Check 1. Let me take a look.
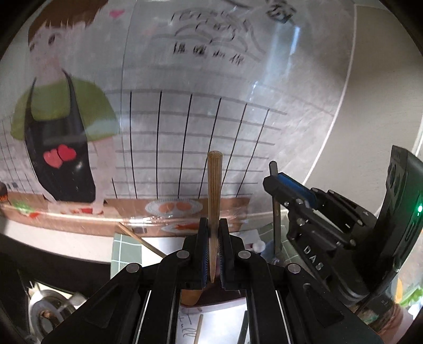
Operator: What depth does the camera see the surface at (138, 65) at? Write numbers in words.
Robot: One hundred fifty millimetres
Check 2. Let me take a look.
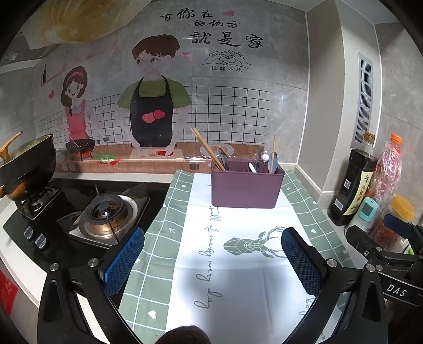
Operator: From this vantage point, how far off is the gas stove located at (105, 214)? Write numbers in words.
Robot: Three hundred twenty-nine millimetres
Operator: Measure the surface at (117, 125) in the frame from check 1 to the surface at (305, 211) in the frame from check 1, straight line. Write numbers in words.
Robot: Two hundred forty-four millimetres
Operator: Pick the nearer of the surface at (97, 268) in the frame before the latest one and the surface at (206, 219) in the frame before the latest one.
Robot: The surface at (206, 219) in the frame before the latest one
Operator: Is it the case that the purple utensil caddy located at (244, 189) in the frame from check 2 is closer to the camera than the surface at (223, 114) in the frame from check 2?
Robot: Yep
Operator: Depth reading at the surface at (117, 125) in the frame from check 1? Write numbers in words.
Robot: One hundred ninety-two millimetres
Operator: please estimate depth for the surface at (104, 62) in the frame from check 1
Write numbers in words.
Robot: One hundred thirty millimetres
